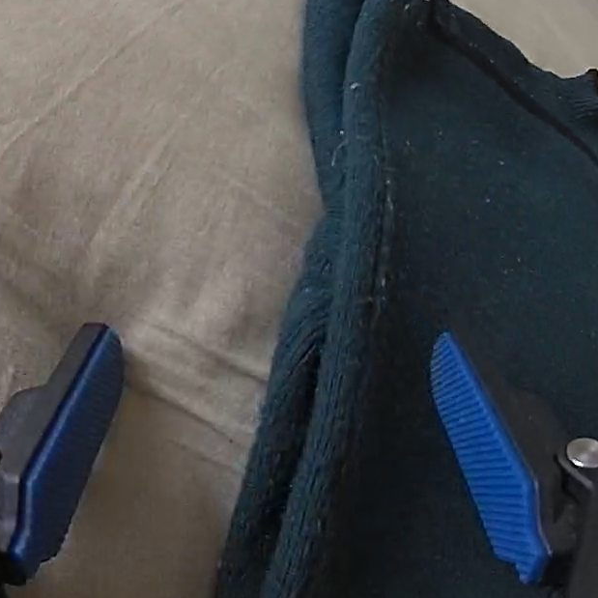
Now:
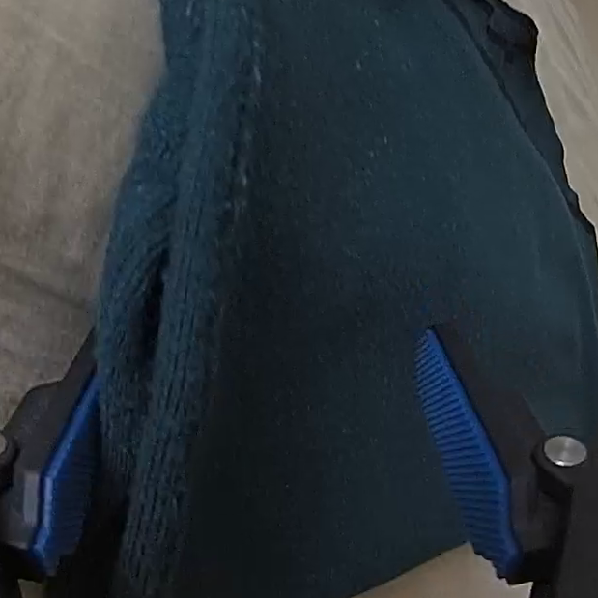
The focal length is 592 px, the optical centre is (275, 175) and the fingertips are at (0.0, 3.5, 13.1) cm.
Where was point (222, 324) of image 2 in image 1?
[368, 388]
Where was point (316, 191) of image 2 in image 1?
[460, 304]
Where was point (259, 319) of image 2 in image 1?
[415, 404]
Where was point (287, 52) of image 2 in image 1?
[418, 190]
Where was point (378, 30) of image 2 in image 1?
[504, 169]
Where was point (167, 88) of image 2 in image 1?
[325, 221]
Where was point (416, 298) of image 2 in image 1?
[560, 395]
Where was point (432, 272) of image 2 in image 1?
[575, 374]
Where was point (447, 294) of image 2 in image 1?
[593, 393]
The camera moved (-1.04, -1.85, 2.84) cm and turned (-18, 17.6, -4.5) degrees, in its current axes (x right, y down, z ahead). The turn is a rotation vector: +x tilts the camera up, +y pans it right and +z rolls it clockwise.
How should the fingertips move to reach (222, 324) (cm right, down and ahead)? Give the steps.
Same point in image 1: (368, 388)
Lens distortion: too large to triangulate
Estimated depth ≈ 11.4 cm
Right of the camera = (x − centre x) × depth / focal length = (222 − 275) × 11.4 / 592 = -1.0 cm
Down from the camera = (y − centre y) × depth / focal length = (324 − 175) × 11.4 / 592 = 2.9 cm
From the fingertips = (right, down, depth) − fingertips = (-1.0, 2.9, 11.4) − (0.0, 3.5, 13.1) = (-1.0, -0.6, -1.7) cm
Between the fingers? yes
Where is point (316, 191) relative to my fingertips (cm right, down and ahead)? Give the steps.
Same point in image 1: (460, 304)
Lens distortion: too large to triangulate
Estimated depth ≈ 14.5 cm
Right of the camera = (x − centre x) × depth / focal length = (316 − 275) × 14.5 / 592 = 1.0 cm
Down from the camera = (y − centre y) × depth / focal length = (191 − 175) × 14.5 / 592 = 0.4 cm
From the fingertips = (right, down, depth) − fingertips = (1.0, 0.4, 14.5) − (0.0, 3.5, 13.1) = (1.0, -3.1, 1.4) cm
Between the fingers? no
